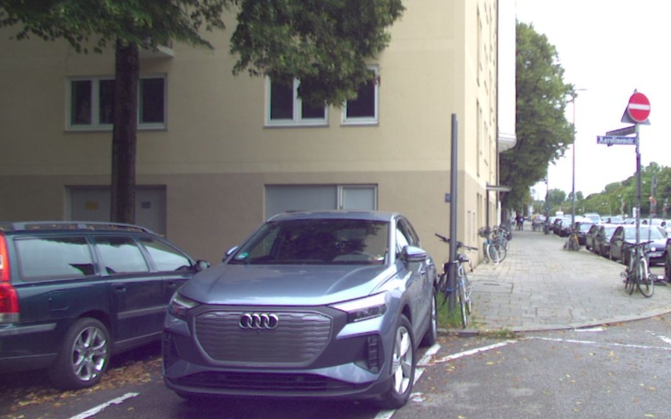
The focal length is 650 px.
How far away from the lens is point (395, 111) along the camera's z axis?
15328 mm

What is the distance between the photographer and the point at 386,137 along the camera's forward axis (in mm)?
15374

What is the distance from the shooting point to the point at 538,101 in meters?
48.8

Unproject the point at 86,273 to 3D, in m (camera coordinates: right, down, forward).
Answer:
(-2.23, 0.56, 6.18)

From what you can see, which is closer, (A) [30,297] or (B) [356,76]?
(A) [30,297]

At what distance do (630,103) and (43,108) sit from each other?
573 inches

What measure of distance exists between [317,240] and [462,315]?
2928mm

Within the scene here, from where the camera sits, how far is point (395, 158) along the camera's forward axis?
1530 cm

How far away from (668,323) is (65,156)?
591 inches

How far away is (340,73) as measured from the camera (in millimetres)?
9638

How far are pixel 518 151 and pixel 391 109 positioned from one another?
37582 mm

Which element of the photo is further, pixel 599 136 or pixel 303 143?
pixel 303 143

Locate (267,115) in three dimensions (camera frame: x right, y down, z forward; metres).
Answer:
(-1.64, -2.27, 16.30)

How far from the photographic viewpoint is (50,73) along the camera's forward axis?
17.9m

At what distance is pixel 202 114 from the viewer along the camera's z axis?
16.7m

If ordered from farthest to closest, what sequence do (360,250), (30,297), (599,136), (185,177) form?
1. (185,177)
2. (599,136)
3. (360,250)
4. (30,297)

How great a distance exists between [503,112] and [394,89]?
27179 mm

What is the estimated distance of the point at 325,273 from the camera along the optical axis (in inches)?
197

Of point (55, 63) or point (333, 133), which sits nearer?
point (333, 133)

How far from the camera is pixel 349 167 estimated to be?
15595mm

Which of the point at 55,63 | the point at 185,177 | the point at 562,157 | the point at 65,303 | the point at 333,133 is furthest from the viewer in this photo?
the point at 562,157

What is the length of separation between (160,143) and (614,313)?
464 inches

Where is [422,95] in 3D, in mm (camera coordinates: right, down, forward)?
(2085, -2619, 15184)
